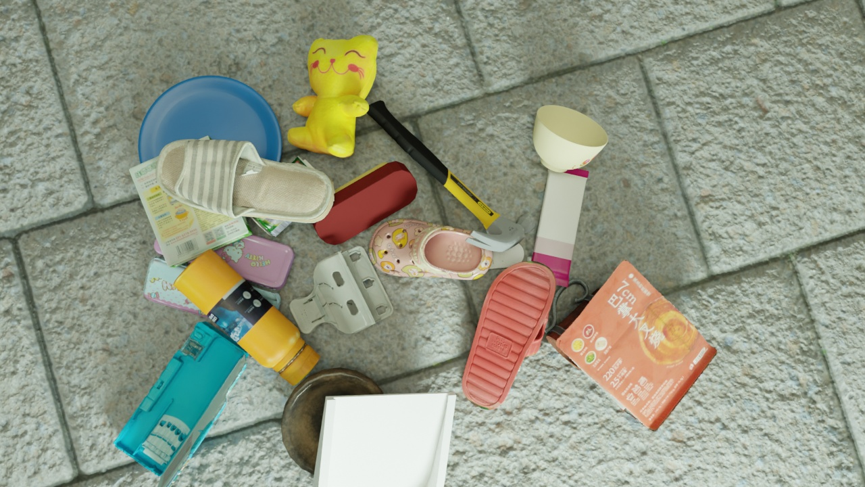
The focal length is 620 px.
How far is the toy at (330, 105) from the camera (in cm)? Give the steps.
Edges: (357, 35), (321, 153)
True size parallel to the image plane ≈ 19.2 cm
Size in the image = sqrt((357 - 321)^2 + (153 - 35)^2) = 123 px
Depth = focal length * true size / size in the image = 620 * 19.2 / 123 = 96.8 cm
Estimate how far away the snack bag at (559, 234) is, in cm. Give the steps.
Edges: (579, 169), (558, 285)
True size parallel to the image plane ≈ 19.2 cm
Size in the image = sqrt((579 - 558)^2 + (285 - 169)^2) = 118 px
Depth = focal length * true size / size in the image = 620 * 19.2 / 118 = 100.9 cm
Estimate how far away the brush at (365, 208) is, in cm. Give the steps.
Edges: (315, 231), (412, 174)
True size parallel to the image plane ≈ 17.5 cm
Size in the image = sqrt((412 - 315)^2 + (231 - 174)^2) = 113 px
Depth = focal length * true size / size in the image = 620 * 17.5 / 113 = 96.0 cm
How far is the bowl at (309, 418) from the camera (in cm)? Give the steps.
Edges: (362, 373), (290, 457)
True size parallel to the image plane ≈ 16.8 cm
Size in the image = sqrt((362 - 290)^2 + (457 - 373)^2) = 111 px
Depth = focal length * true size / size in the image = 620 * 16.8 / 111 = 93.8 cm
